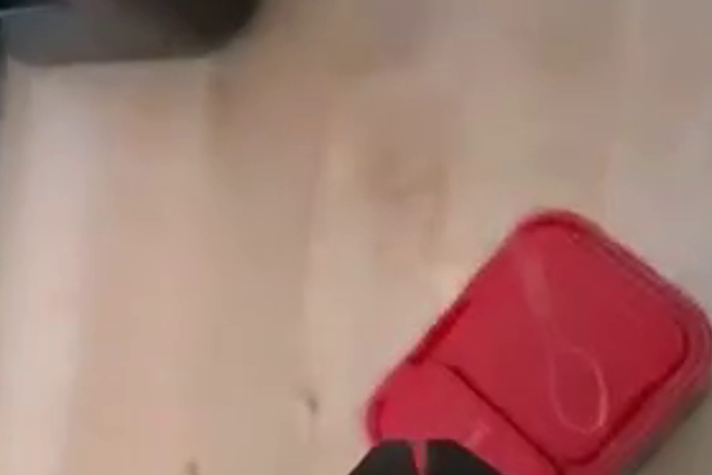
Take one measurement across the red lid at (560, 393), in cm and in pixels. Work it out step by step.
True size ≈ 4.7 cm
Endpoints: (454, 304), (637, 458)
Size in the image = √((637 - 454)² + (458 - 304)²) = 239 px
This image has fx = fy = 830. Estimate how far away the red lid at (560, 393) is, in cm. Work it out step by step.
Distance from the camera = focal length · true size / size in the image = 830 · 4.7 / 239 = 16.3 cm
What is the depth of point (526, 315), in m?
0.166
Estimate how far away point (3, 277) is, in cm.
33.5
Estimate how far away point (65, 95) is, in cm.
33.4
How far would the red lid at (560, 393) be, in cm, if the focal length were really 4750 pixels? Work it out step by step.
Distance from the camera = focal length · true size / size in the image = 4750 · 4.7 / 239 = 93.4 cm
